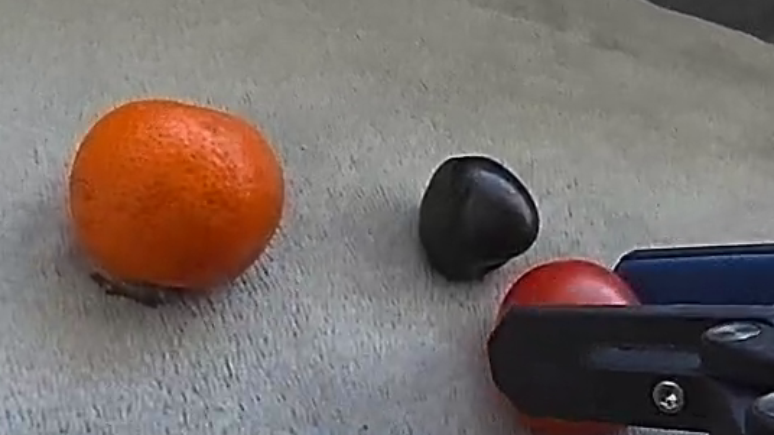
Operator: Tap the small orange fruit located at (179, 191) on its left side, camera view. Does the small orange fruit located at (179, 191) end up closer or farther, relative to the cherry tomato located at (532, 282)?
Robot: Closer
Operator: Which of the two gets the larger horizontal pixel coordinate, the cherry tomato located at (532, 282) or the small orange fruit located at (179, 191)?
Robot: The cherry tomato
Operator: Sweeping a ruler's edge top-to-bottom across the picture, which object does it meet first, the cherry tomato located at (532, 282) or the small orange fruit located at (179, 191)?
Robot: The small orange fruit
